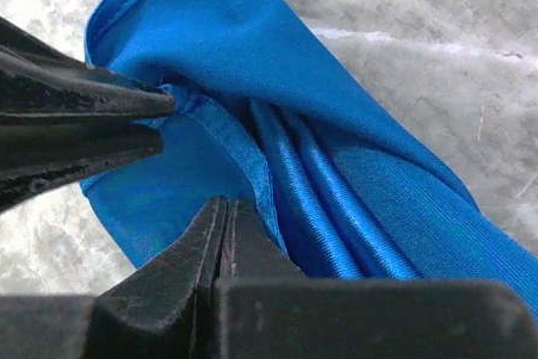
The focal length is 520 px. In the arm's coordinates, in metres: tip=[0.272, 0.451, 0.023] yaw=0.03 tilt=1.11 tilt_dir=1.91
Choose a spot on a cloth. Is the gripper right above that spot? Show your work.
Cloth: at (282, 138)
Spot straight below the gripper: (253, 208)
Error right in the picture ~ 0.019 m
Error up in the picture ~ 0.018 m
Picture right, in the arm's axes = (cos(yaw), sin(yaw)) = (cos(0.03), sin(0.03)) = (1.000, 0.030)
Picture up, in the arm's axes = (-sin(yaw), cos(yaw)) = (-0.030, 1.000)
Move = error right * picture right + error up * picture up = 0.019 * (1.000, 0.030) + 0.018 * (-0.030, 1.000) = (0.018, 0.019) m
Target = tip + move = (0.272, 0.451) + (0.018, 0.019) = (0.290, 0.470) m
Length of the move = sqrt(0.018**2 + 0.019**2) = 0.026 m
Lined up (within 0.02 m)? 0.026 >= 0.02, so no
